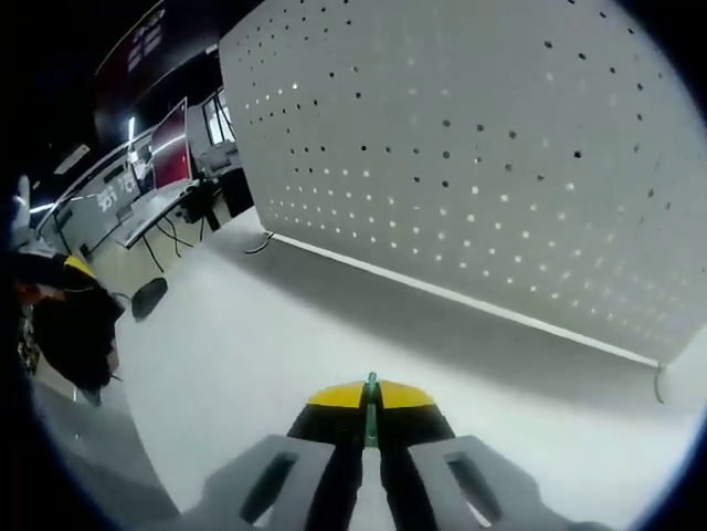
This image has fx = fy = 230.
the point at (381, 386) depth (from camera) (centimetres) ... 10
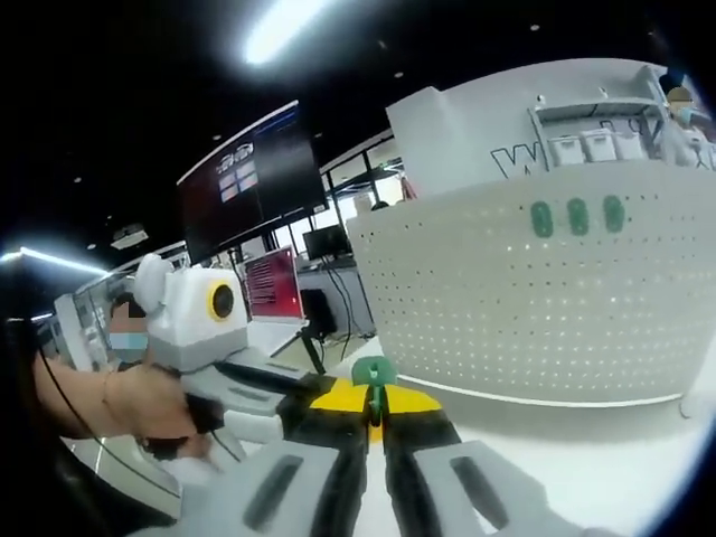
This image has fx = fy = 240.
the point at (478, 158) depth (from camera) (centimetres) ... 231
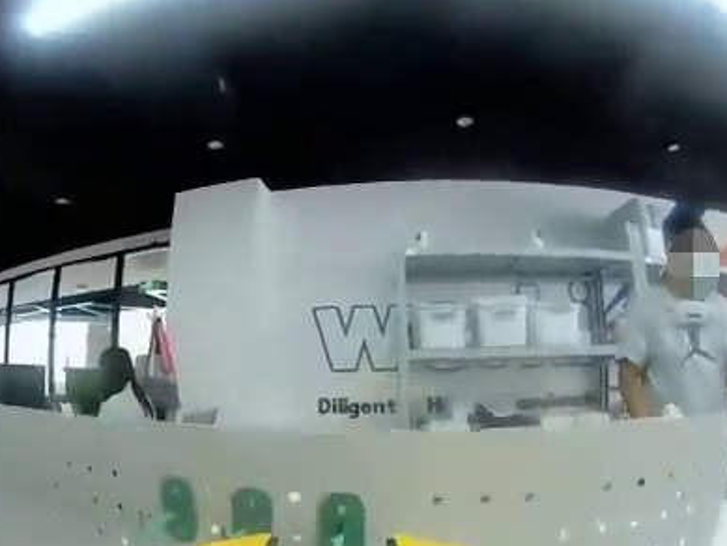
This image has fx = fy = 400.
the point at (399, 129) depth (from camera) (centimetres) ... 252
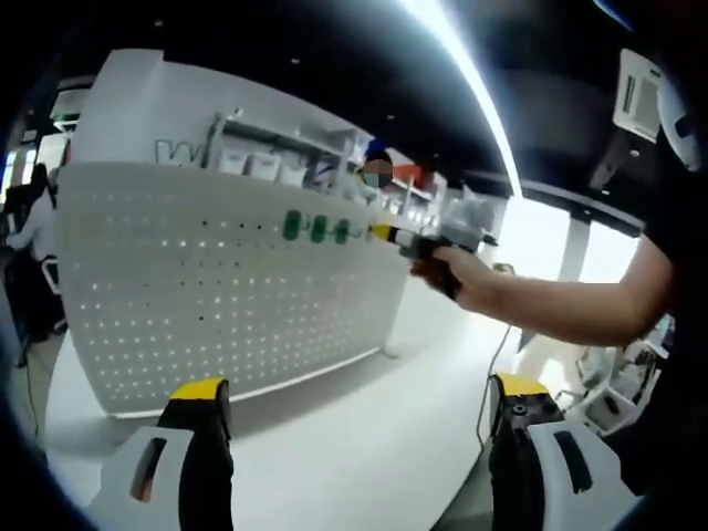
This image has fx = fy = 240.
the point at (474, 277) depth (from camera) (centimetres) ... 29
